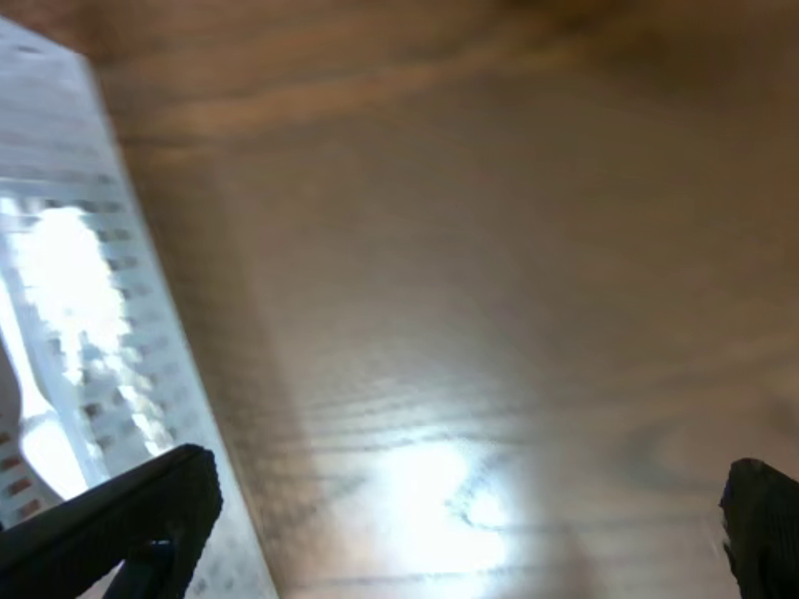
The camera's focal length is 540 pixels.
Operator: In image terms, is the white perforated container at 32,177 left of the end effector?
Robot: yes
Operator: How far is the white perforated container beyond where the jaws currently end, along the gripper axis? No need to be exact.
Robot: 132 mm
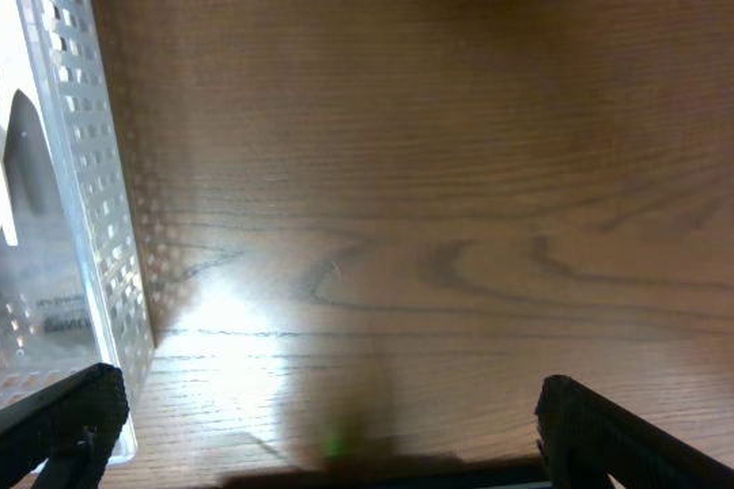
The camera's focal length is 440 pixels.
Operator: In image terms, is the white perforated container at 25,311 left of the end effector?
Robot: yes
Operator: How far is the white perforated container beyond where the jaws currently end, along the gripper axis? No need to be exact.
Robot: 174 mm
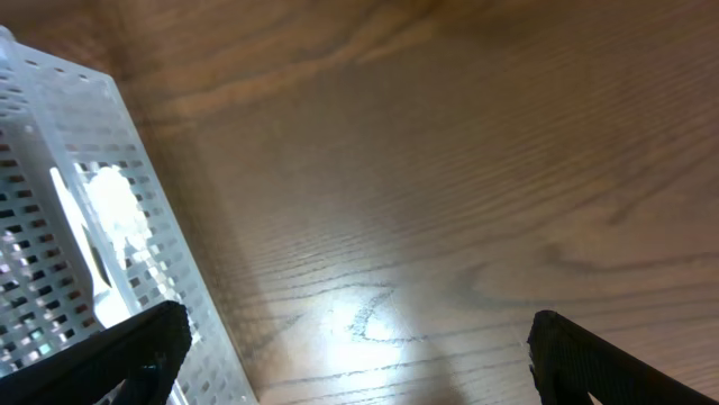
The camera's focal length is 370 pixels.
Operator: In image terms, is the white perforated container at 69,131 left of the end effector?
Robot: yes
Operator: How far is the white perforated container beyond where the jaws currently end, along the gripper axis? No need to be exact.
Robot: 148 mm
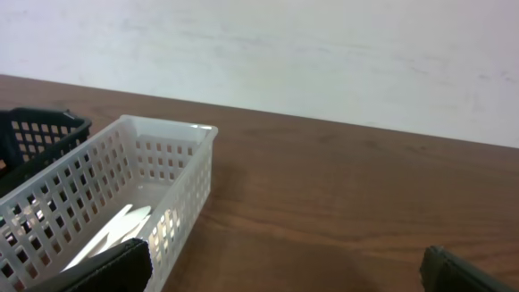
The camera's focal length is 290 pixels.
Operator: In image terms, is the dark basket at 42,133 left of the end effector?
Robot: yes
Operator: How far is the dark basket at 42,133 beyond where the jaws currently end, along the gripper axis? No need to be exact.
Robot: 255 mm
